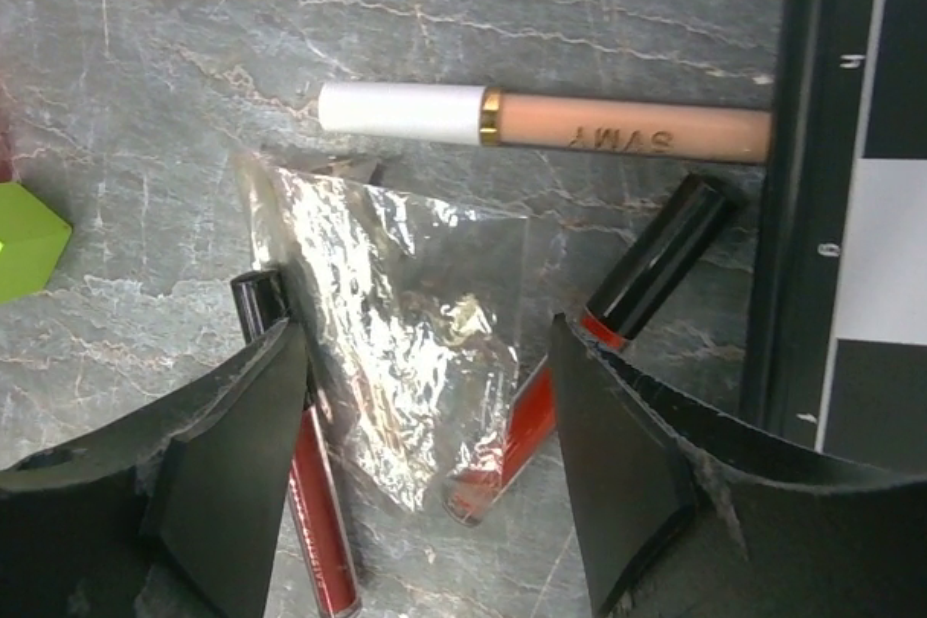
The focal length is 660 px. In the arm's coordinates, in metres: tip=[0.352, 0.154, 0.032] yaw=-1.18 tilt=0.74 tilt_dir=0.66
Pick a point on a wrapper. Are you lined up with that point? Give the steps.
Wrapper: pixel (401, 273)
Spot straight below the gripper: (445, 311)
Gap right in the picture ~ -0.011 m
Gap up in the picture ~ 0.009 m
Picture right, in the arm's axes = (cos(yaw), sin(yaw)) = (cos(-1.18), sin(-1.18)) = (0.381, -0.925)
Picture up, in the arm's axes = (-sin(yaw), cos(yaw)) = (0.925, 0.381)
Move = gap right * picture right + gap up * picture up = -0.011 * (0.381, -0.925) + 0.009 * (0.925, 0.381) = (0.004, 0.014) m
Goal = tip + move = (0.352, 0.154) + (0.004, 0.014) = (0.356, 0.168) m
Length of the move = sqrt(0.004**2 + 0.014**2) = 0.015 m
Lined up (within 0.02 m)? 0.015 < 0.02, so yes
